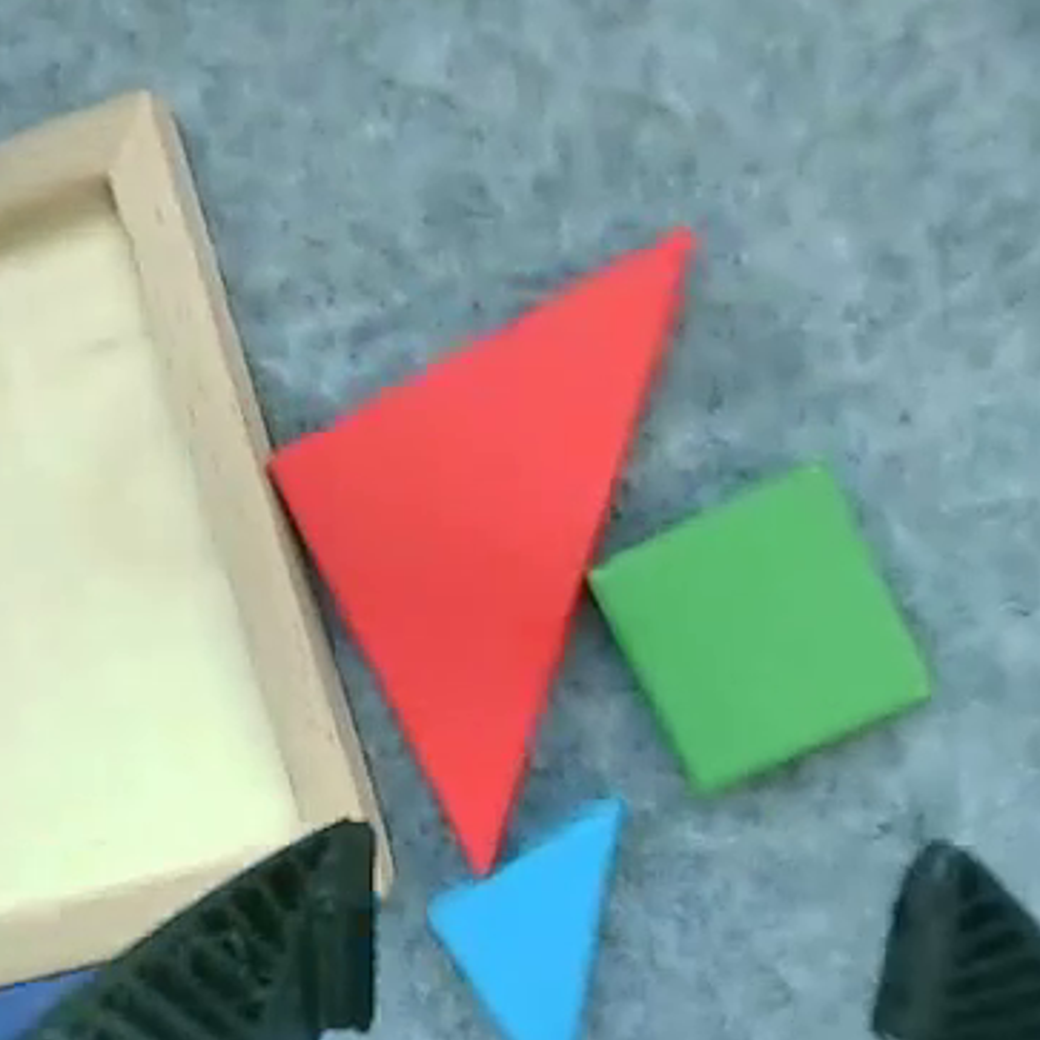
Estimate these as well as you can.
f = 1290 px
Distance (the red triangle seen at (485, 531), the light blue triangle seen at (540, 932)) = 0.059 metres
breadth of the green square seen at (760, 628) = 0.035 metres
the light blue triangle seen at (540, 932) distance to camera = 0.188 metres
